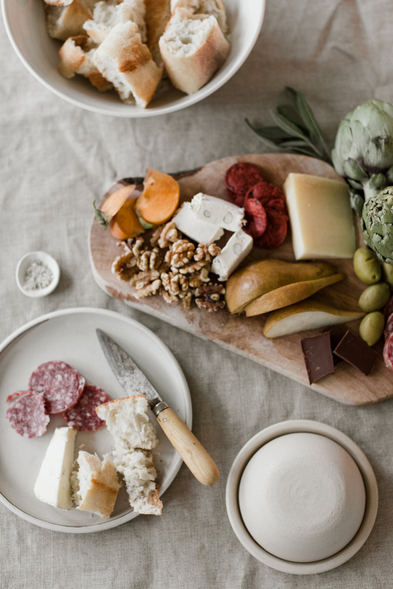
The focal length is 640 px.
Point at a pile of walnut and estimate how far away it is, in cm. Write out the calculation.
Pixel: (171, 268)
Edges: (119, 244), (224, 287)
Size in pixels = sqrt((224 - 119)**2 + (287 - 244)**2) = 113 px
True size ~ 10.9 cm
Distance = focal length * true size / size in pixels = 640 * 10.9 / 113 = 61.7 cm
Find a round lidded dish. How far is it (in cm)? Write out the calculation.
Pixel: (301, 496)
Edges: (266, 428), (337, 566)
Size in pixels = sqrt((337 - 266)**2 + (566 - 428)**2) = 155 px
True size ~ 14.0 cm
Distance = focal length * true size / size in pixels = 640 * 14.0 / 155 = 57.8 cm
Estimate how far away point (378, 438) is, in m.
0.619
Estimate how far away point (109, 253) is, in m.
0.634
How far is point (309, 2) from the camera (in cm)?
68.9
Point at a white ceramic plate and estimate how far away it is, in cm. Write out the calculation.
Pixel: (236, 511)
Edges: (257, 433), (344, 562)
Size in pixels = sqrt((344 - 257)**2 + (562 - 433)**2) = 156 px
True size ~ 14.5 cm
Distance = focal length * true size / size in pixels = 640 * 14.5 / 156 = 59.5 cm
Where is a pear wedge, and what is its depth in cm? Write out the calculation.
Pixel: (272, 280)
Edges: (226, 291), (333, 266)
Size in pixels = sqrt((333 - 226)**2 + (291 - 266)**2) = 110 px
True size ~ 10.4 cm
Distance = focal length * true size / size in pixels = 640 * 10.4 / 110 = 60.5 cm
